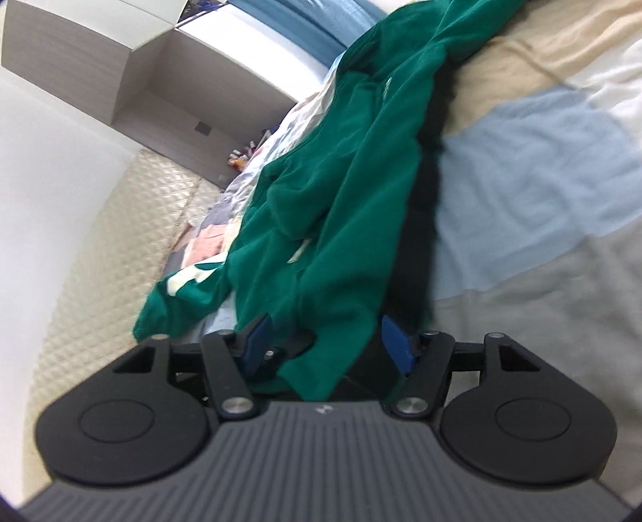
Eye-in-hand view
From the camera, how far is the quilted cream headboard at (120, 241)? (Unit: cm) 101.8cm
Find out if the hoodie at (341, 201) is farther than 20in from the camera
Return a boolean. false
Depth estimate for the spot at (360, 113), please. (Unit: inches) 16.2in
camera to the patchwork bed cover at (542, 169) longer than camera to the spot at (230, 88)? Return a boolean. false
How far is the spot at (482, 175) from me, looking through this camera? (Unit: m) 0.214m
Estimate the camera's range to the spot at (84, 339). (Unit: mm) 767mm
